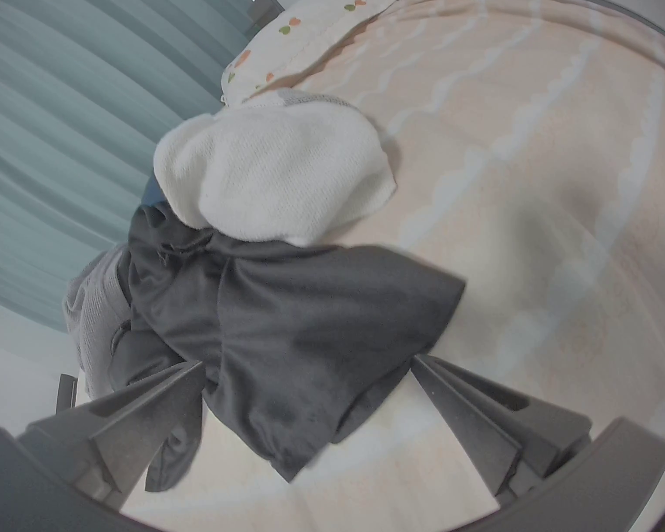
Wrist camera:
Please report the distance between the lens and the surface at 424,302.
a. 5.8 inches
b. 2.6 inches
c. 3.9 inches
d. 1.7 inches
c.
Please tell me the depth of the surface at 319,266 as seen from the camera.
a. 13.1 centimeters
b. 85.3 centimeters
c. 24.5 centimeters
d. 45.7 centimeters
a.
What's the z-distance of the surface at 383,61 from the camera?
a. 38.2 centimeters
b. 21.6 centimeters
b.
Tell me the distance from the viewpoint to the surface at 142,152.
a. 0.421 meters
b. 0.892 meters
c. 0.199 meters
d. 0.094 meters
b.
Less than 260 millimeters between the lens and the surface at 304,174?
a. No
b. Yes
b.
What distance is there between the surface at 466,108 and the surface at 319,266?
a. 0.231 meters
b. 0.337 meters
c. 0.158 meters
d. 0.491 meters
c.
